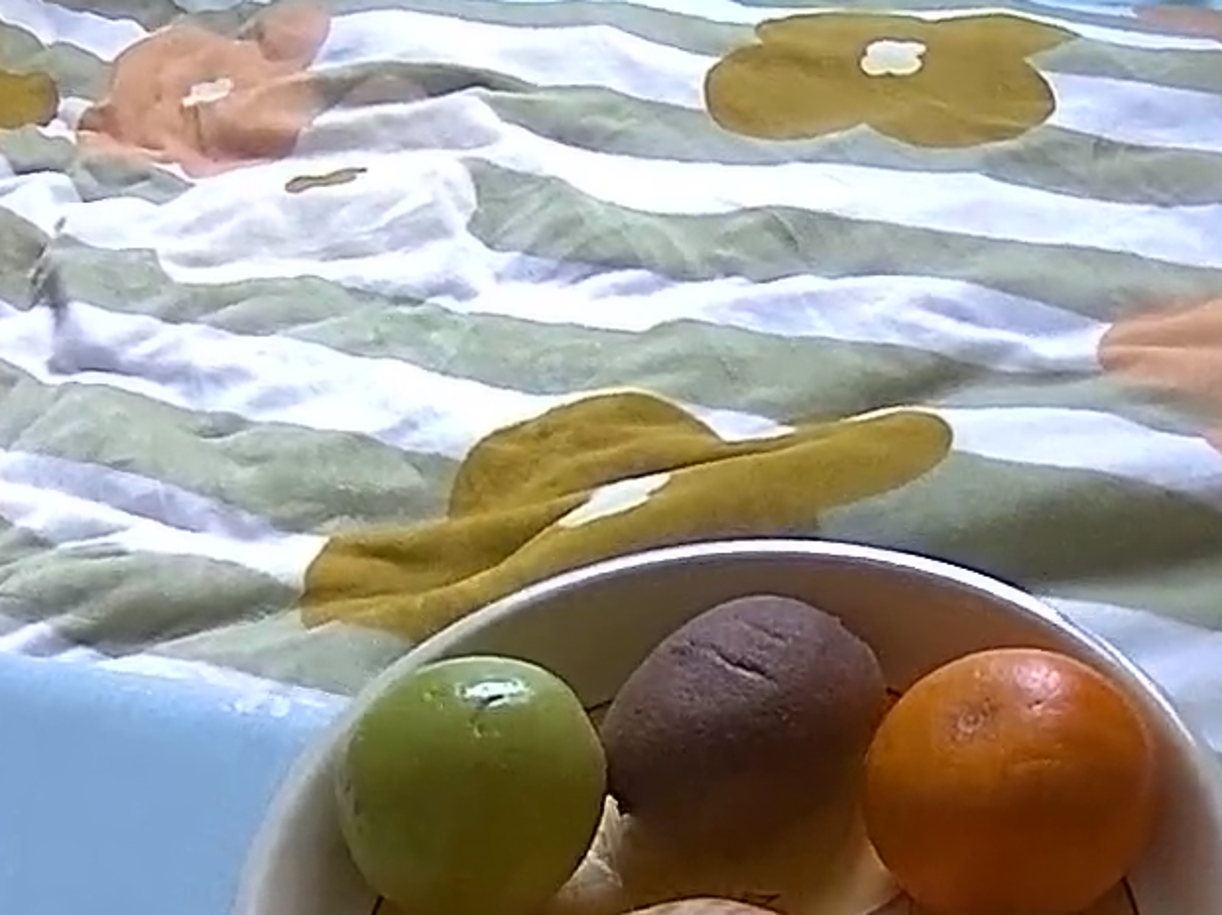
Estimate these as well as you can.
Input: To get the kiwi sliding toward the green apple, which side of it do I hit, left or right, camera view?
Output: right
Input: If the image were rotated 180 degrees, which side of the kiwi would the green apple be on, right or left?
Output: right
